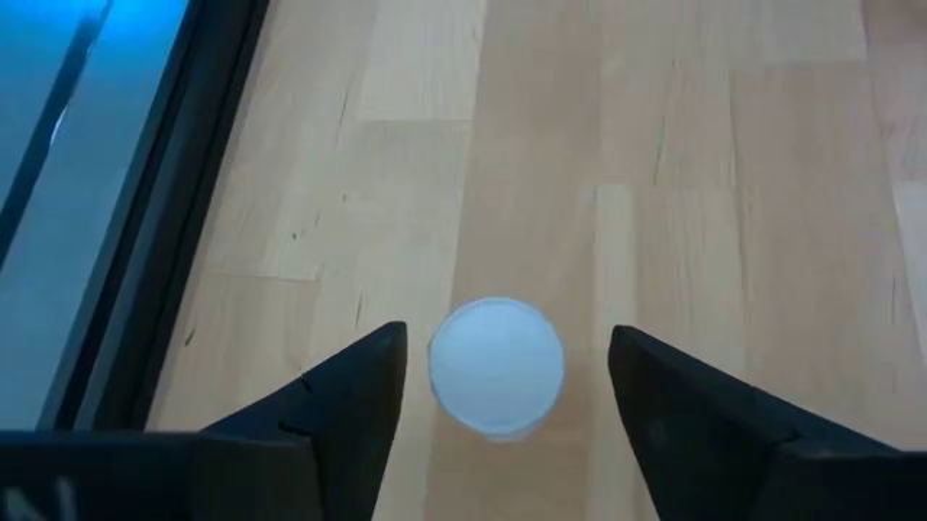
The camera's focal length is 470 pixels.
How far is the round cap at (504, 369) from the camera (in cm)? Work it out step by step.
Actual span ~ 2.5 cm
Edge pixels: (436, 330), (556, 399)
Span in pixels = sqrt((556 - 436)**2 + (399 - 330)**2) = 138 px
Distance from the camera = focal length * actual span / span in pixels = 470 * 2.5 / 138 = 8.5 cm
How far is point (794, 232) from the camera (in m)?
0.150
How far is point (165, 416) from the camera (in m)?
0.157
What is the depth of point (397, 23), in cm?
19.6
